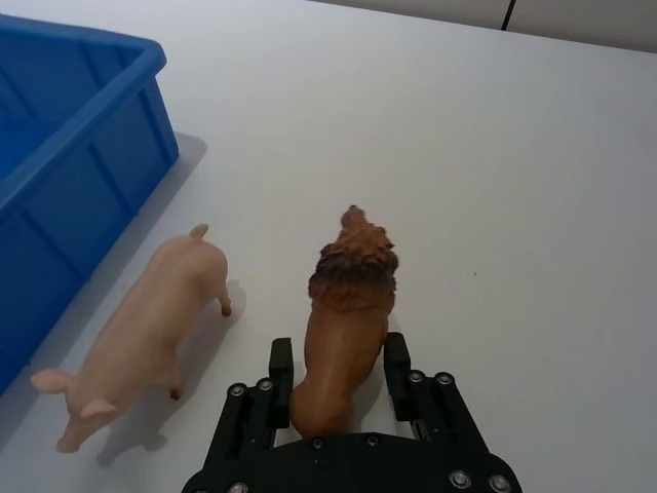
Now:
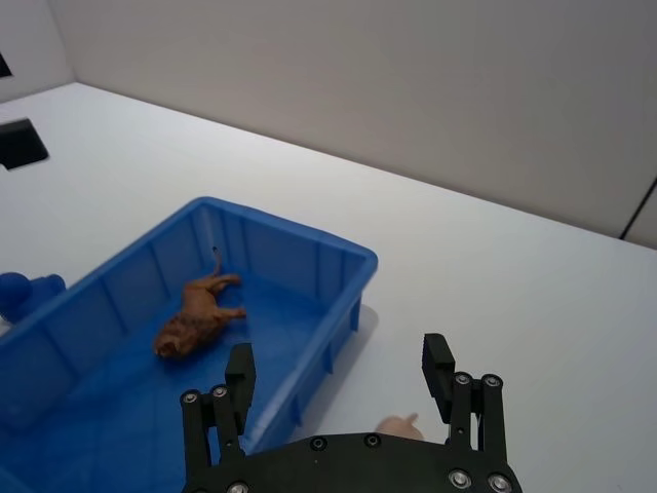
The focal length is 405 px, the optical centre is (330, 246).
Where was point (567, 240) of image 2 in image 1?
[440, 36]
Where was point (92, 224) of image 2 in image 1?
out of view
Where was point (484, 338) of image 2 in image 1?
[335, 147]
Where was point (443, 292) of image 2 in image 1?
[290, 106]
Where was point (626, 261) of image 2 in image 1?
[504, 48]
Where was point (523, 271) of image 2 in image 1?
[387, 73]
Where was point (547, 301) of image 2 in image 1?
[413, 99]
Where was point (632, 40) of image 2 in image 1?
out of view
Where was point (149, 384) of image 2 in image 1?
out of view
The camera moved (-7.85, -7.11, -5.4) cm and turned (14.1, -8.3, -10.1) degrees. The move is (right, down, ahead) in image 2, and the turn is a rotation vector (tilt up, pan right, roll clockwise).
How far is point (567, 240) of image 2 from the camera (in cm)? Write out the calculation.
Match in image 1: (440, 36)
Lens distortion: small
Corrected for the turn = (440, 36) rotated by (-14.1, 8.3, 10.1) degrees = (520, 168)
Shift in y = 168 - 240 = -72 px
Pixels from centre = 168 - 246 = -78 px
Depth = (focal length * move down - pixels from centre * move ahead) / shift = (405 * (-7.11) - (-78) * (-5.4)) / (-72) = (-2879.55 - 421.2) / (-72) = -3300.75 / (-72) = 45.8 cm
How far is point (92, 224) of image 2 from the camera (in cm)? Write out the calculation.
Match in image 1: out of view, so can't triangulate
Depth by eye ~ 44.8 cm
